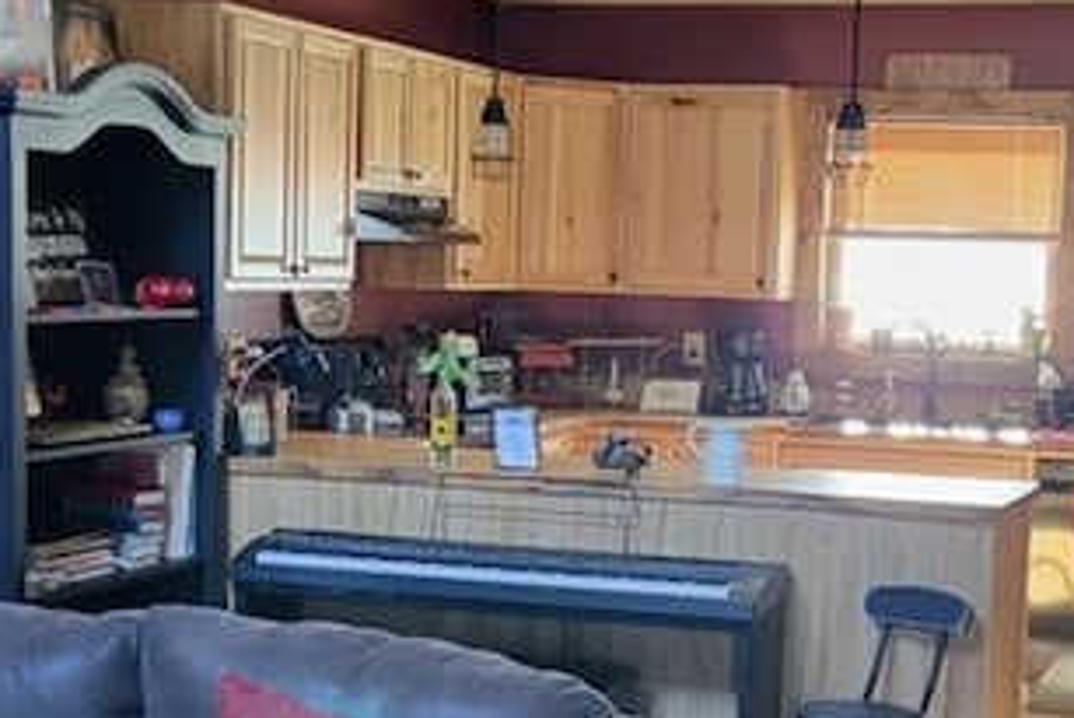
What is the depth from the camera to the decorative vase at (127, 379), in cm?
579.3
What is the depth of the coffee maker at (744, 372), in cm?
857.8
